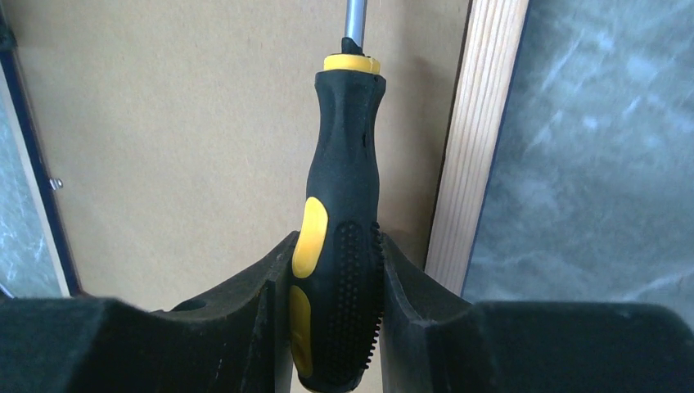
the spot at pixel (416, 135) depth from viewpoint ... 14 centimetres
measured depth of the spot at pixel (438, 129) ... 13 centimetres
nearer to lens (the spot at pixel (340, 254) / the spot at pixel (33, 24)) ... The spot at pixel (340, 254)
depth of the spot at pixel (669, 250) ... 11 centimetres
